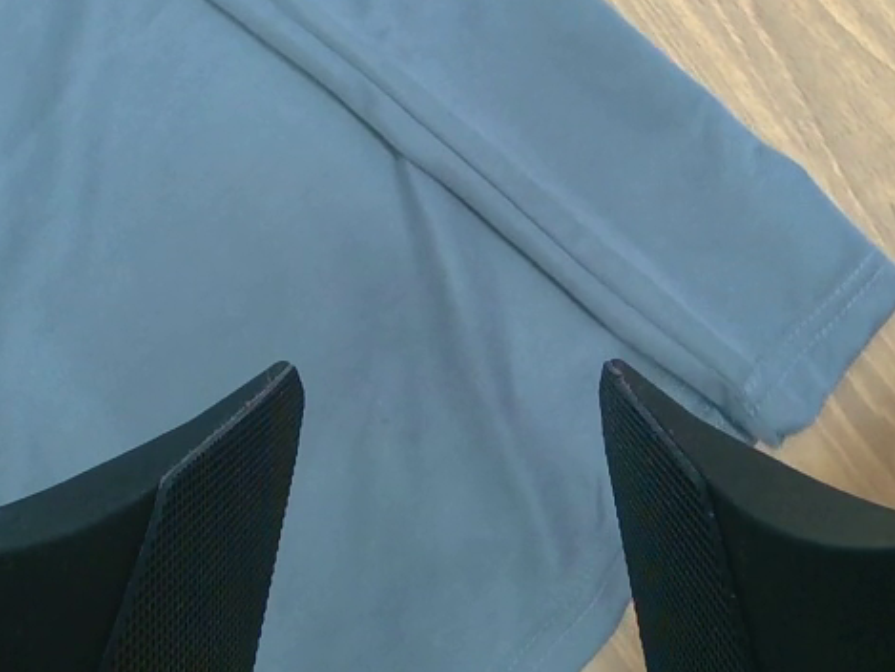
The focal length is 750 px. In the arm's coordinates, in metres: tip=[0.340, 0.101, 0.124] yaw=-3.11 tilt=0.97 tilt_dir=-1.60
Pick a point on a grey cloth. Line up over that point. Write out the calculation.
Grey cloth: pixel (231, 96)
Spot straight below the gripper: (428, 370)
Offset right in the image ≈ -0.068 m
Offset up in the image ≈ 0.095 m
Image right, in the arm's axes = (cos(yaw), sin(yaw)) = (cos(-3.11), sin(-3.11)) = (-1.000, -0.032)
Image up, in the arm's axes = (-sin(yaw), cos(yaw)) = (0.032, -1.000)
Move = offset right × image right + offset up × image up = -0.068 × (-1.000, -0.032) + 0.095 × (0.032, -1.000) = (0.071, -0.093) m
Goal = tip + move = (0.340, 0.101) + (0.071, -0.093) = (0.411, 0.008) m
Length of the move = √(0.071² + (-0.093)²) = 0.117 m
Already lined up (within 0.02 m)? 0.117 ≥ 0.02, so no
